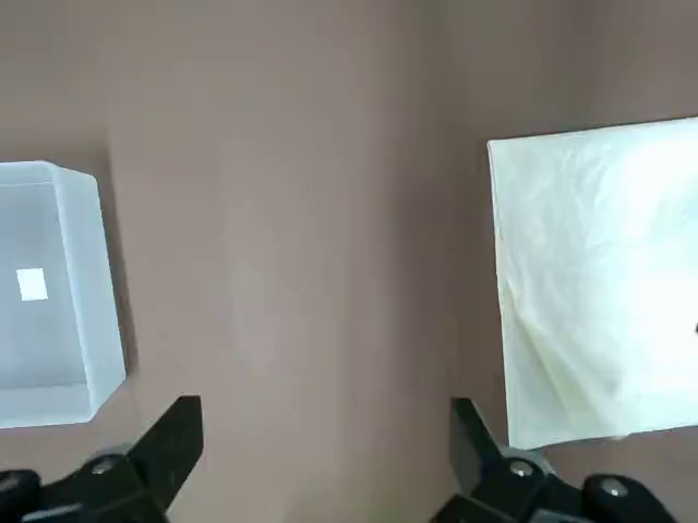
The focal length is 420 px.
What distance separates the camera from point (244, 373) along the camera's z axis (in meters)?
0.63

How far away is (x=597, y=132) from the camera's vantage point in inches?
23.21

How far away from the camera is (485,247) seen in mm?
612

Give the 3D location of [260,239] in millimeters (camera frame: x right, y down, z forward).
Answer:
(-129, -40, 600)

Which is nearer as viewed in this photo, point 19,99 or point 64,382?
point 19,99

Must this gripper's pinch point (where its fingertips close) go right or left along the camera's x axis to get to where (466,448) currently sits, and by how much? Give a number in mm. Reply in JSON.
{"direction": "right", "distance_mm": 40}

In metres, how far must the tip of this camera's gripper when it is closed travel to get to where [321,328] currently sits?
0.47

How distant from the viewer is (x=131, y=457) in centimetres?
10.7

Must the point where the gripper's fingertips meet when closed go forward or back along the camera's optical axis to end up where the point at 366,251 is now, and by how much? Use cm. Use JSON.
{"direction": "forward", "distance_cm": 45.1}

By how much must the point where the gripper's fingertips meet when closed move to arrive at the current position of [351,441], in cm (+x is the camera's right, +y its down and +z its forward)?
(1.0, 21.8, 49.4)

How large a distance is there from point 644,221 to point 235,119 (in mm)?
599

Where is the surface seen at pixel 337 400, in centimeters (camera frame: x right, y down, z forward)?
(-2.0, 20.1, 63.9)

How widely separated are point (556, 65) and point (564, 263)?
0.905ft

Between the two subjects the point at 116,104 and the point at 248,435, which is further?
the point at 248,435

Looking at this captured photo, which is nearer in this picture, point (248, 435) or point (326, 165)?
point (326, 165)

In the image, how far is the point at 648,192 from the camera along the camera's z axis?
601 mm

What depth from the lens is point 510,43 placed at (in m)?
0.57

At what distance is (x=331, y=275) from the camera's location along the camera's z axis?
611 millimetres

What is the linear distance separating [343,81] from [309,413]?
0.48m

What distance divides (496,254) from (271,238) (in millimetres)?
325

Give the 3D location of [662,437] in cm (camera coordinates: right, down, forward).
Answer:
(49.5, 27.1, 66.7)

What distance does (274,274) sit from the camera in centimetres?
60.8

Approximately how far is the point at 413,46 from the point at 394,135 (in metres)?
0.12

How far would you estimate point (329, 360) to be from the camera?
630 millimetres

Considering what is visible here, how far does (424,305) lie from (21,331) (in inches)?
23.08
